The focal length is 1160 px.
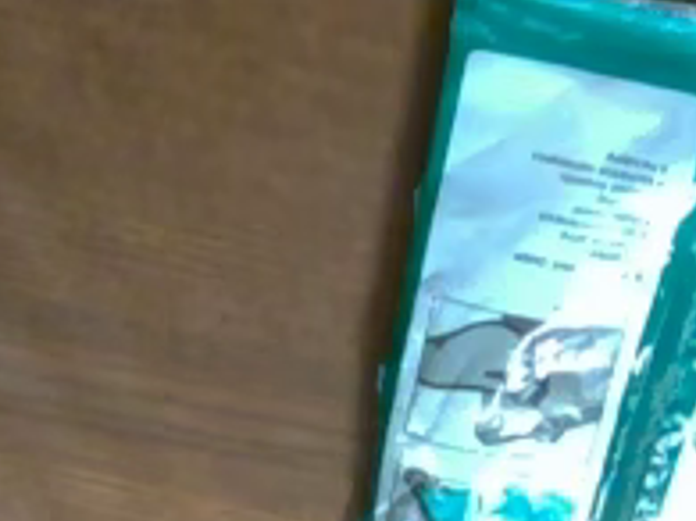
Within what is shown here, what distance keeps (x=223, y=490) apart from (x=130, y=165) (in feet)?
0.309

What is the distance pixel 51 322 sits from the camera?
1.016 ft

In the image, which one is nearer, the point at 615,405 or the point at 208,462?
the point at 615,405

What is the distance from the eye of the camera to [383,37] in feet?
0.938

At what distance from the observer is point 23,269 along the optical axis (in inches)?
12.01

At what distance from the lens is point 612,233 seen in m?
0.282

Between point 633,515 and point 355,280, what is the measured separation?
98 mm

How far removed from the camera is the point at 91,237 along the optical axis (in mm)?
302

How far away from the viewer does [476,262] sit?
0.284 meters

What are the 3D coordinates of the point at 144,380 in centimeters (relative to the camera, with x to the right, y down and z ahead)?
(-5.4, 3.2, 31.5)

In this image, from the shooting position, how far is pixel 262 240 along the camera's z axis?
0.303 metres

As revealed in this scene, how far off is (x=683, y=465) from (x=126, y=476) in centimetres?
15.0

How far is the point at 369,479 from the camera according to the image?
0.324 metres

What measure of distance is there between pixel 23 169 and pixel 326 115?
0.078 meters

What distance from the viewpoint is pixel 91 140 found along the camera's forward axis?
0.966 feet

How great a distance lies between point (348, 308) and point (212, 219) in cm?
4.3

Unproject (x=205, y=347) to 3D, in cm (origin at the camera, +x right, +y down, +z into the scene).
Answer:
(-3.8, 2.3, 31.2)

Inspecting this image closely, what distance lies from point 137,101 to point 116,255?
1.61 inches

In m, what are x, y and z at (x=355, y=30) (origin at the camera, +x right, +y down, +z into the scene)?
(0.002, -0.057, 0.286)
